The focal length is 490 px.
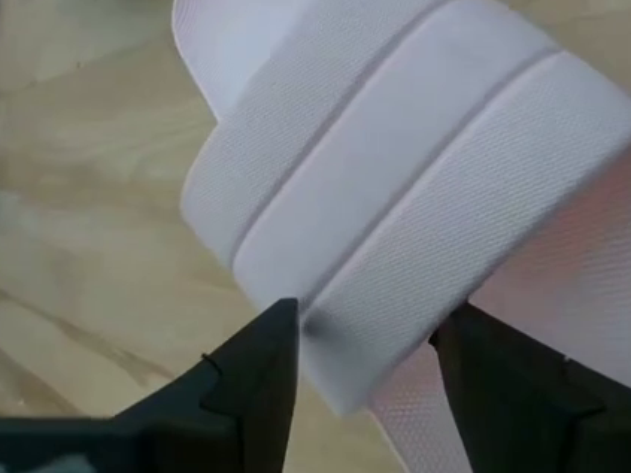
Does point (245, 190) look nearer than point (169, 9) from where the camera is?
Yes

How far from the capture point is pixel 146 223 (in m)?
0.28

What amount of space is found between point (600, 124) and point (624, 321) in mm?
50

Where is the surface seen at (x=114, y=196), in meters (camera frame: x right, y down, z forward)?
(-0.128, -0.026, 0.308)

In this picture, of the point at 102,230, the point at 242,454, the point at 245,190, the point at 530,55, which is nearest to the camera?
the point at 242,454

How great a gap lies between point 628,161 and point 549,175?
0.03m

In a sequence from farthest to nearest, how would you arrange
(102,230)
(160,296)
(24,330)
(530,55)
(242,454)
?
1. (24,330)
2. (102,230)
3. (160,296)
4. (530,55)
5. (242,454)

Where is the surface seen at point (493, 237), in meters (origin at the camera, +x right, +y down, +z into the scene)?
(0.036, 0.000, 0.097)

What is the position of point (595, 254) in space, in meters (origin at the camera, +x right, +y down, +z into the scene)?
(0.068, 0.004, 0.116)

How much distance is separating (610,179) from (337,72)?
0.07 meters

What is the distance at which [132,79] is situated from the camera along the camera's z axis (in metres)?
0.32

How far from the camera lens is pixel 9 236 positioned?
43.6 cm

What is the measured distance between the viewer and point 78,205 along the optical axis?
1.124 ft

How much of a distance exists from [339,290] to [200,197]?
0.164 feet

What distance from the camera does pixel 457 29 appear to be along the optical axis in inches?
4.09

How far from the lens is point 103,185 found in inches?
12.59

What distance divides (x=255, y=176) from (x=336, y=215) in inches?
1.01

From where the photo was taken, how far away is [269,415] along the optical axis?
74 mm

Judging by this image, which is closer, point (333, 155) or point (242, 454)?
point (242, 454)

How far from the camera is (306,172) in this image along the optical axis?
0.12 m

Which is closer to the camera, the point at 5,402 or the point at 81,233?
the point at 81,233

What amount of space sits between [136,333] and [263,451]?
221 mm

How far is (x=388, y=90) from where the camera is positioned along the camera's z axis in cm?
10.9
